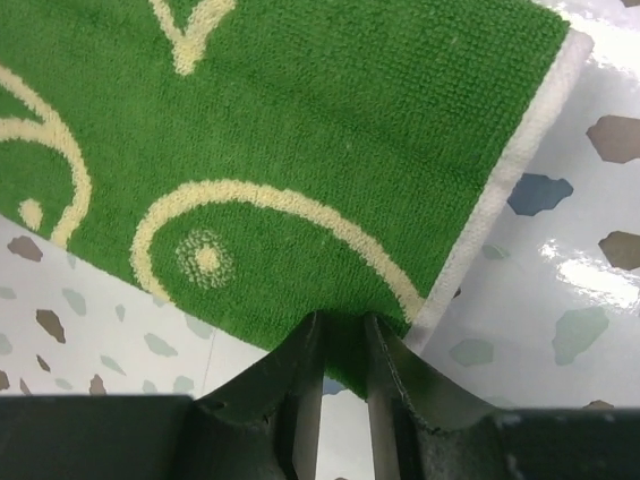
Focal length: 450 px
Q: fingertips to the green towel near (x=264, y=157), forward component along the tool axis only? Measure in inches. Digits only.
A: 1.1
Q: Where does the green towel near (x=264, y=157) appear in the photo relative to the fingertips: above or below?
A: above
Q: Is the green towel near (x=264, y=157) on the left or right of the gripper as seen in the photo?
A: left
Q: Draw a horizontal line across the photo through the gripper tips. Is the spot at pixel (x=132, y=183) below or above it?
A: above
